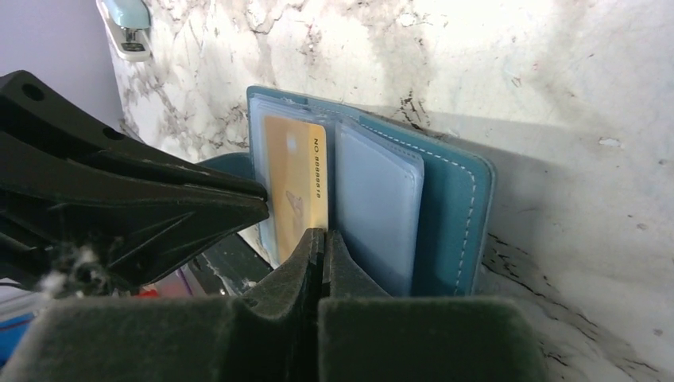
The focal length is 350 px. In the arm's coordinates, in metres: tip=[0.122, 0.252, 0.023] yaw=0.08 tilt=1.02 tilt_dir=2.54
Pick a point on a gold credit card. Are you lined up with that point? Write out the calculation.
Gold credit card: pixel (293, 137)
Where the gripper would land if lowered straight down: (349, 229)
Offset right in the picture ≈ -0.025 m
Offset up in the picture ≈ 0.040 m
Picture right, in the arm's axes = (cos(yaw), sin(yaw)) = (cos(0.08), sin(0.08)) = (0.997, 0.080)
Picture up, in the arm's axes = (-sin(yaw), cos(yaw)) = (-0.080, 0.997)
Move = offset right × picture right + offset up × picture up = -0.025 × (0.997, 0.080) + 0.040 × (-0.080, 0.997) = (-0.028, 0.038) m
Goal = tip + move = (0.122, 0.252) + (-0.028, 0.038) = (0.094, 0.290) m
Distance to move = √((-0.028)² + 0.038²) = 0.047 m
Lined up (within 0.02 m)? 0.047 ≥ 0.02, so no
